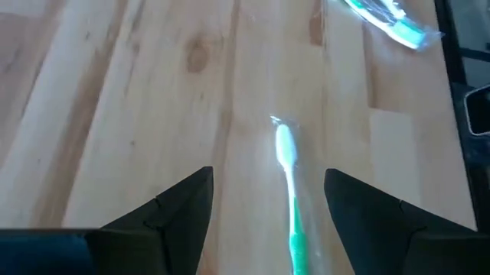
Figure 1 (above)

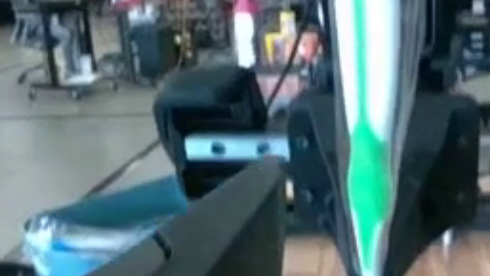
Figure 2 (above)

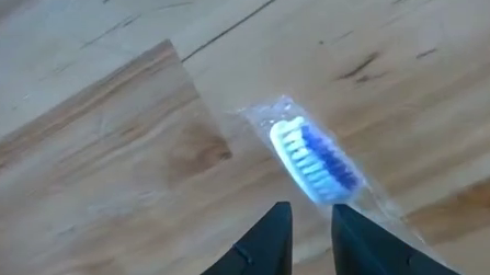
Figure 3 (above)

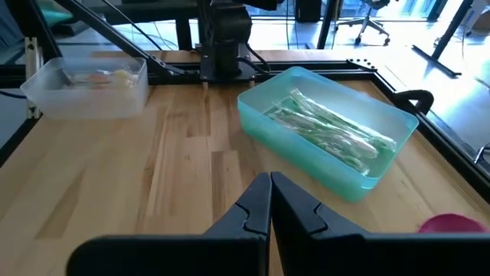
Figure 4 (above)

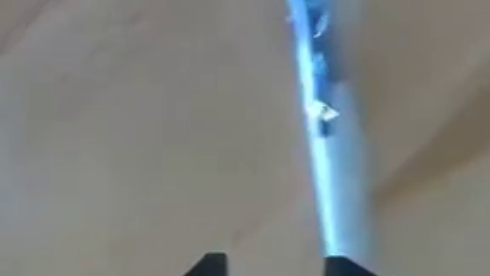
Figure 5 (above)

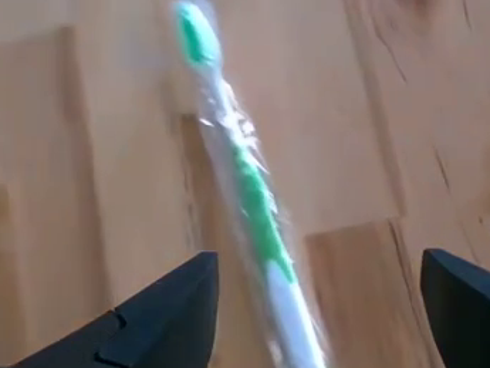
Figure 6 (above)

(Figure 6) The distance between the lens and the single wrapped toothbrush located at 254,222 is 197 mm.
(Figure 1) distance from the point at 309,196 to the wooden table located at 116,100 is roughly 163 mm
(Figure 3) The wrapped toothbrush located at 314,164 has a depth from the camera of 110 mm.
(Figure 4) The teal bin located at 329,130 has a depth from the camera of 413 mm.
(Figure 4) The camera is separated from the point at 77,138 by 424 mm.
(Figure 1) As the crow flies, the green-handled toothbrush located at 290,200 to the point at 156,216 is 134 mm.
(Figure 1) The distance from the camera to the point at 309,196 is 189 mm.
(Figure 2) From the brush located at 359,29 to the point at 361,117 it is 22 mm.
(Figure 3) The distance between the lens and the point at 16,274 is 142 mm.
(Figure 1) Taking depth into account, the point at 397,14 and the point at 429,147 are 140 mm apart.
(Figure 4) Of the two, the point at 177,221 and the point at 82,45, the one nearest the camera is the point at 177,221.
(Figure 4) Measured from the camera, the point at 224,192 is 361 mm away.
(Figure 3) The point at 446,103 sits 112 mm from the camera.
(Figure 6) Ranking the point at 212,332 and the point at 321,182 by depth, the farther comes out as the point at 321,182.
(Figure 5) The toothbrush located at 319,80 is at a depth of 149 mm.
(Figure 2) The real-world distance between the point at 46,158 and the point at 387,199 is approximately 4574 mm.
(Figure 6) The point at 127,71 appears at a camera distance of 218 mm.
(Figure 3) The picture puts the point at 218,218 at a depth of 128 mm.
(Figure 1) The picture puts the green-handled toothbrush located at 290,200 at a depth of 183 mm.
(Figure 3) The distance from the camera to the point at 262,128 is 121 mm.
